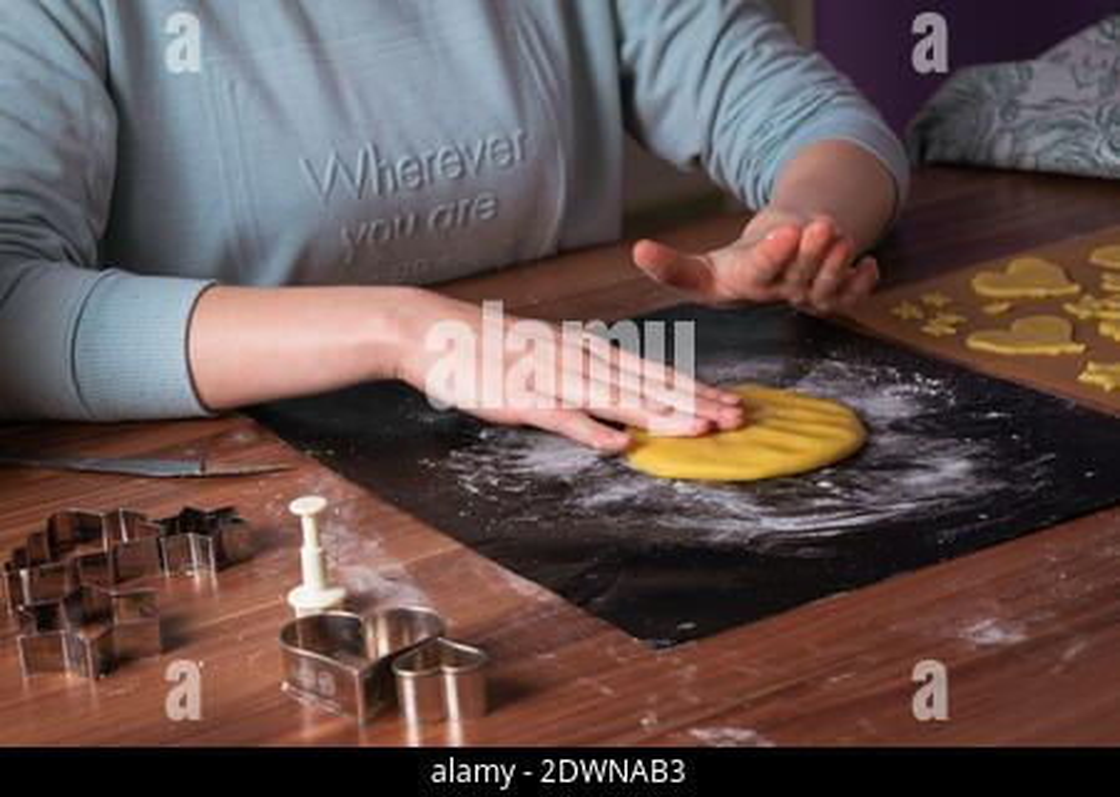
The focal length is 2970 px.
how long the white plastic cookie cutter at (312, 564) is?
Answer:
0.05 m
